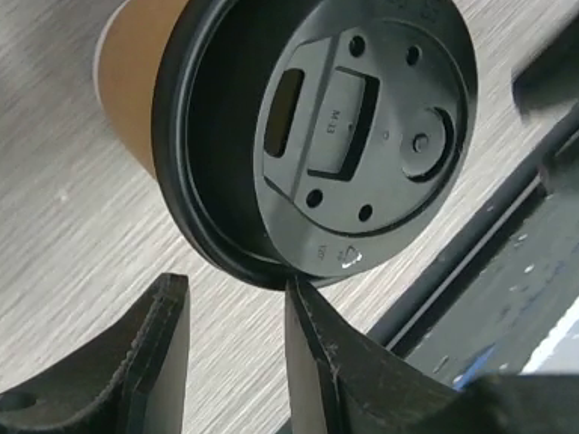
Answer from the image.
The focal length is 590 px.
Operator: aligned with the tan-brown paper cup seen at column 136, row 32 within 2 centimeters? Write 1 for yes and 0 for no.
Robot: 0
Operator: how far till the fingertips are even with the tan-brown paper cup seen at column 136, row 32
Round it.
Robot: Estimated 7 centimeters.
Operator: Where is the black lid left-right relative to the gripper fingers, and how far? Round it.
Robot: Probably 2 centimeters right.
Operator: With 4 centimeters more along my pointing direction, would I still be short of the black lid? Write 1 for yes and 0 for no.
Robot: 0
